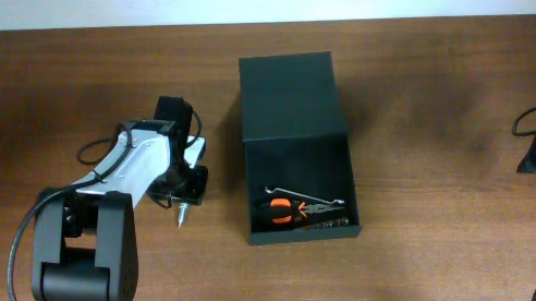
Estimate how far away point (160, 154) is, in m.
0.66
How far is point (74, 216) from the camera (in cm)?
53.6
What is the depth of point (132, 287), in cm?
53.8
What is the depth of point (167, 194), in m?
0.86
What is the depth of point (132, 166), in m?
0.58
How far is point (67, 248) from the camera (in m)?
0.53
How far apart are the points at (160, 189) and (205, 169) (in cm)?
8.4
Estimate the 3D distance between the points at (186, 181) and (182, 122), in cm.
10.3
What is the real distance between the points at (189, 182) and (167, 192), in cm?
4.1
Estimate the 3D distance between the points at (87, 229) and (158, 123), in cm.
21.1
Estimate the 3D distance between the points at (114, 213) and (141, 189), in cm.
10.8
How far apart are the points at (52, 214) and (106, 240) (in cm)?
6.1
